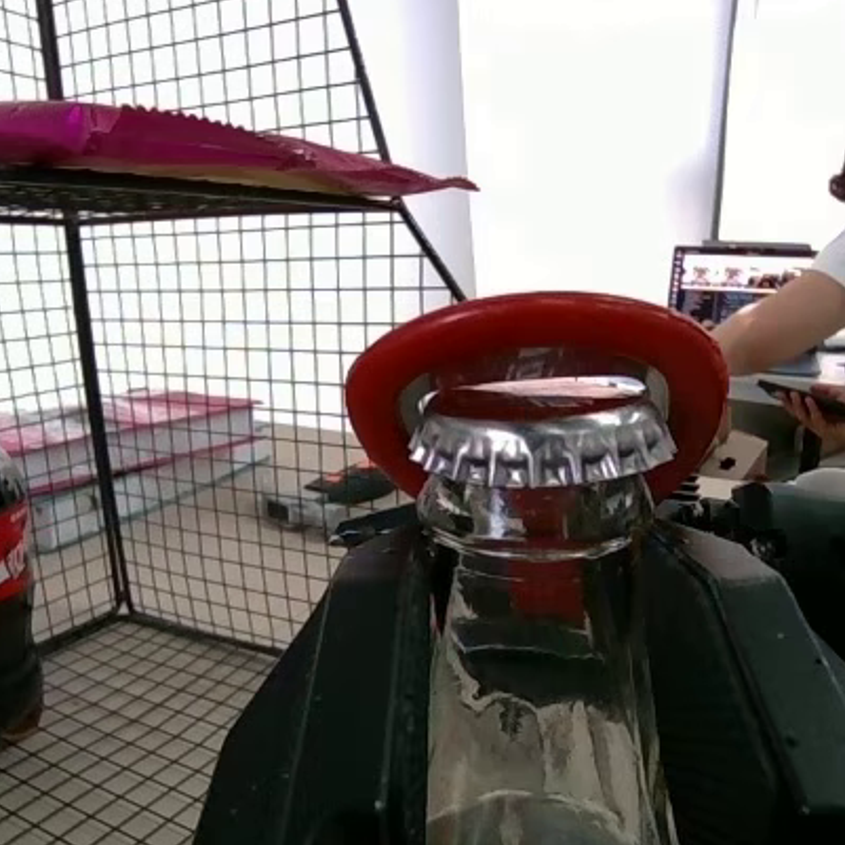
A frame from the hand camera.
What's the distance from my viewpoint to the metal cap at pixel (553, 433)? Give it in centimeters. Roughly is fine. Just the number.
8
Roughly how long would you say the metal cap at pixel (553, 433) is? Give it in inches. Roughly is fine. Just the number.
1
